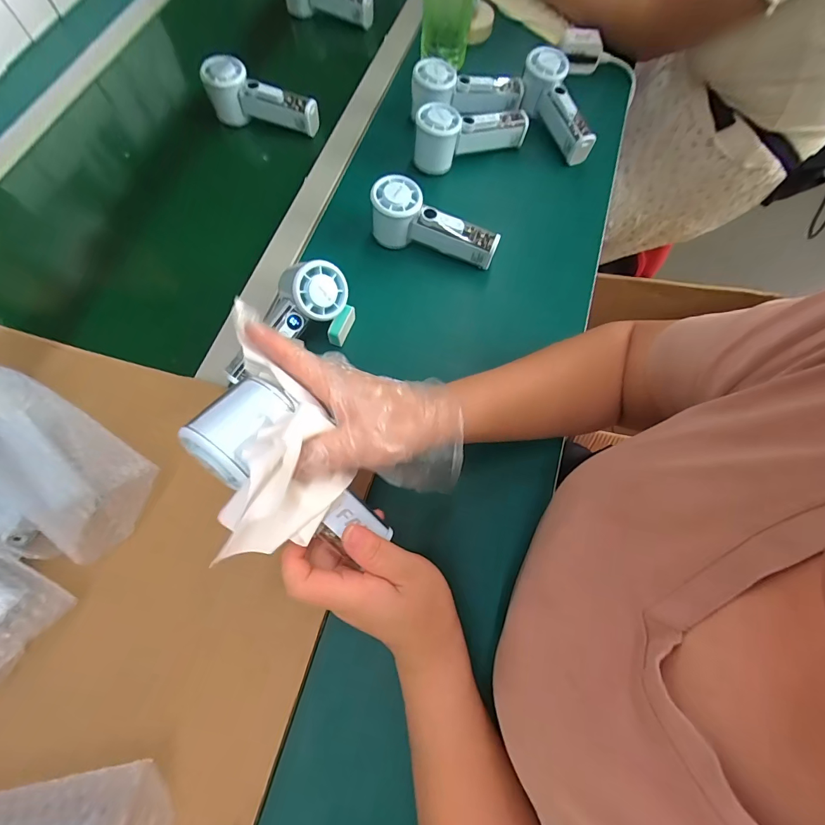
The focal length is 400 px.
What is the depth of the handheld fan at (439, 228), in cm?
47.5
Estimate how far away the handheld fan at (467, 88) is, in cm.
56.1
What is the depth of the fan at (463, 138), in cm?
52.7
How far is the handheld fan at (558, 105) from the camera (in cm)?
55.4
